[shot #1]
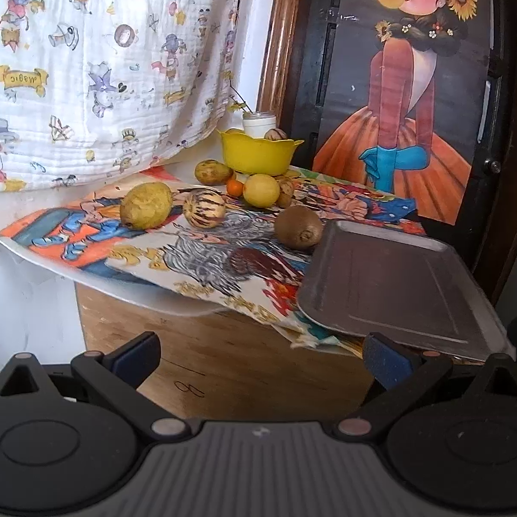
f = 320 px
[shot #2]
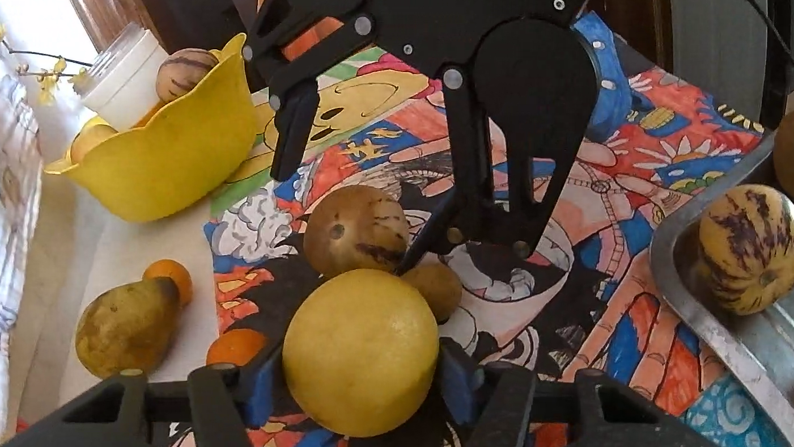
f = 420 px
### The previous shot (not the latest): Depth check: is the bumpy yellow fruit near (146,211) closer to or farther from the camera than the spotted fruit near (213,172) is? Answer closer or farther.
closer

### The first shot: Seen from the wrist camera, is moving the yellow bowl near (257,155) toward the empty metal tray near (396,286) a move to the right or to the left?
right

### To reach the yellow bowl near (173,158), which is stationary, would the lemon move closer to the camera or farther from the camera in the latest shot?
farther

